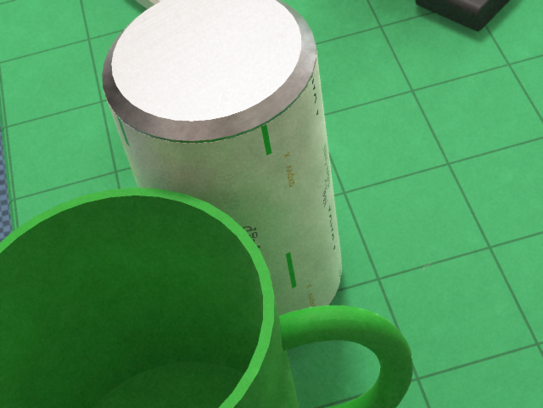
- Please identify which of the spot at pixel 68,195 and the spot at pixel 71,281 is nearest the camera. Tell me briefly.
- the spot at pixel 71,281
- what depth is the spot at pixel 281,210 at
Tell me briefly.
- Depth: 31.9 cm.
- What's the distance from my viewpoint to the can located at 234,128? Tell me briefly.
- 28.6 cm from the camera.
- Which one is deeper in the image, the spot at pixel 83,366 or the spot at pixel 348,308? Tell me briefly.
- The spot at pixel 83,366 is deeper.
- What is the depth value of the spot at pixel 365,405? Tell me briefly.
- Depth: 32.0 cm.
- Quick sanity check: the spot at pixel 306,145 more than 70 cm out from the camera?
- no
